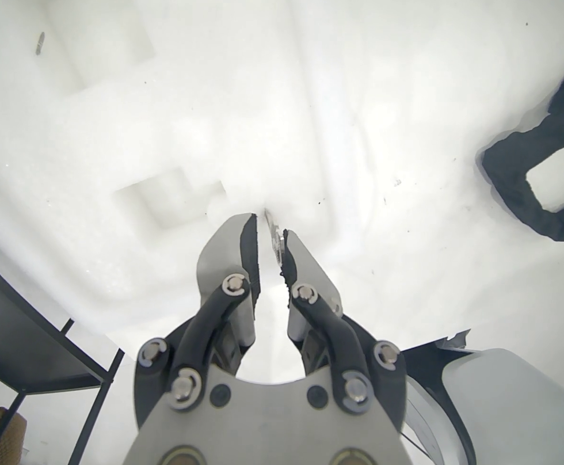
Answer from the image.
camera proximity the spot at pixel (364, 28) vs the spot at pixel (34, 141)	The spot at pixel (34, 141)
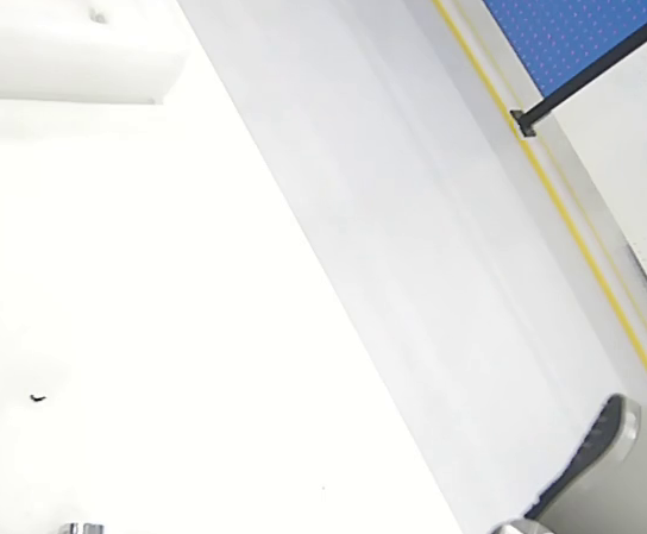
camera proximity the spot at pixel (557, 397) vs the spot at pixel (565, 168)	The spot at pixel (557, 397)
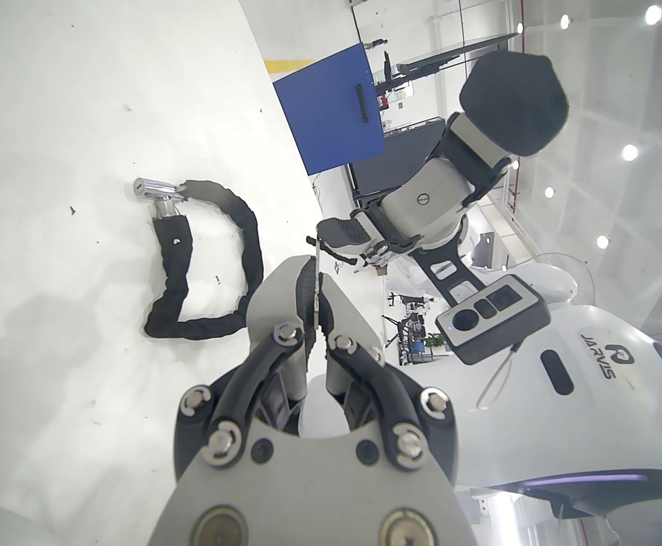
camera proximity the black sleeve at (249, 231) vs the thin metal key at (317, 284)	The thin metal key
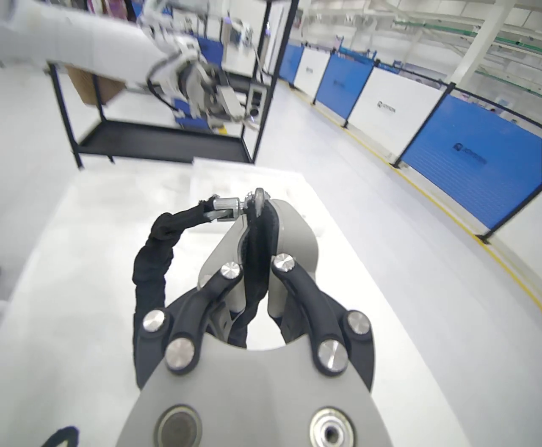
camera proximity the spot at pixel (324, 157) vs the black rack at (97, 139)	The black rack at (97, 139)
